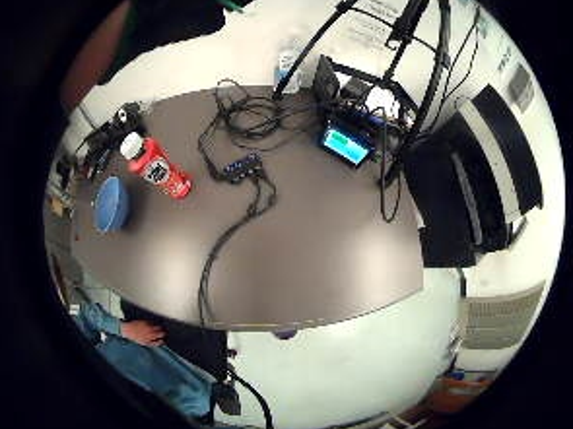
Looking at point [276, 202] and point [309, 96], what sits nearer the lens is point [276, 202].
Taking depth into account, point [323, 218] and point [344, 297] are 18.5 cm apart.
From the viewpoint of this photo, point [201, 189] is 31.9 cm away.
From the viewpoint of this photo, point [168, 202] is 30.0 cm away.
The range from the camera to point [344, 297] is 28.2 cm.
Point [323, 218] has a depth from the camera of 32.4 cm.
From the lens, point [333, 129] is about 28.4 cm away.
